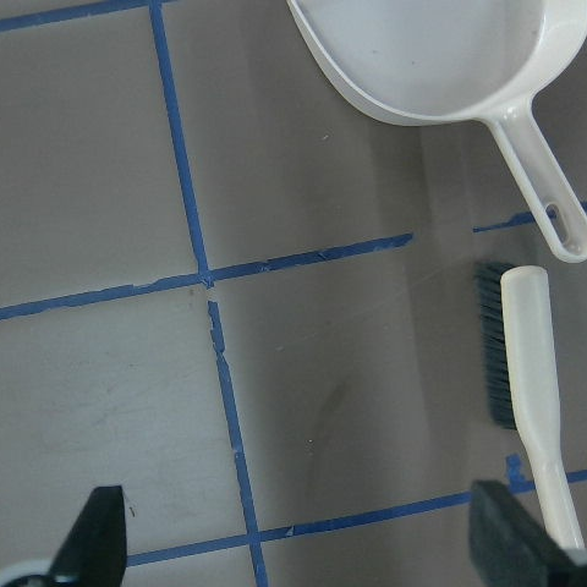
the handle @ column 548, row 195 forward separation from the gripper tips along the gripper's axis - 27.6 centimetres
TCP correction for the handle @ column 548, row 195 - 20.8 centimetres right, 10.2 centimetres up
